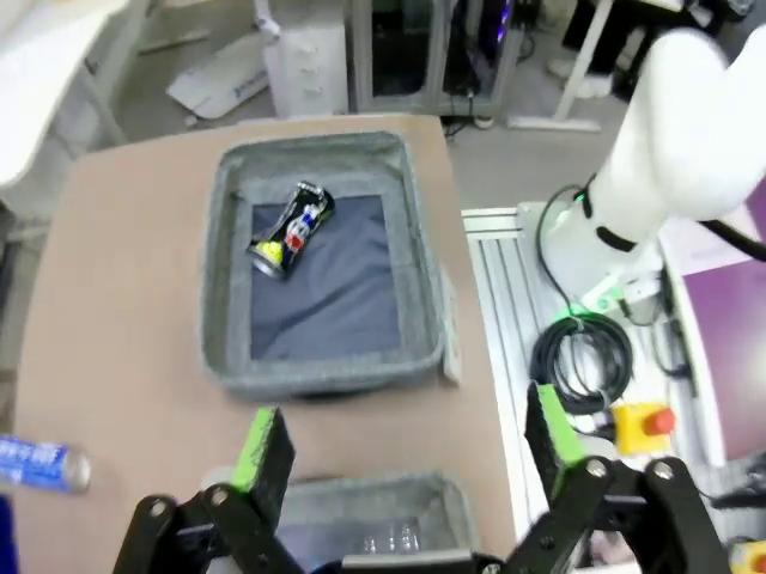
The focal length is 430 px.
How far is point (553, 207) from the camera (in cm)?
68.9
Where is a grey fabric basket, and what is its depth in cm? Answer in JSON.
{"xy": [360, 166], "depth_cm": 52.6}
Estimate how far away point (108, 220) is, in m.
0.52
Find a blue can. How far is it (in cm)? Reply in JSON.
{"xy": [41, 465], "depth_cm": 33.6}
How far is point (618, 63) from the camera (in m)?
2.02
